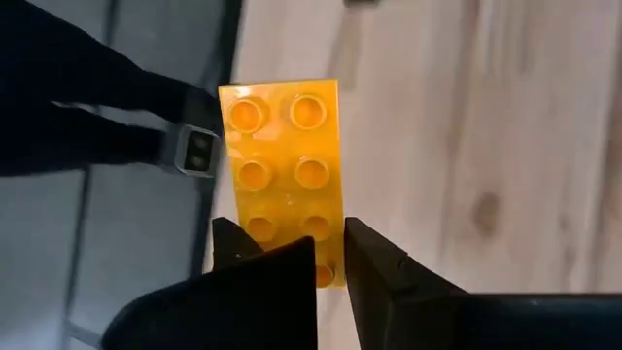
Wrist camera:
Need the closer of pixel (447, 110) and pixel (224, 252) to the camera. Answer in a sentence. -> Between pixel (224, 252) and pixel (447, 110), the nearer to the camera turns out to be pixel (224, 252).
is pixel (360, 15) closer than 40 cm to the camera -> Yep.
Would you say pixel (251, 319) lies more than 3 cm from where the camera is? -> Yep.
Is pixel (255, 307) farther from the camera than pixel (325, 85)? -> Nope.
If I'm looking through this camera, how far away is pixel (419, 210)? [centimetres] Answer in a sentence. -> The camera's distance to pixel (419, 210) comes out to 25.5 cm.
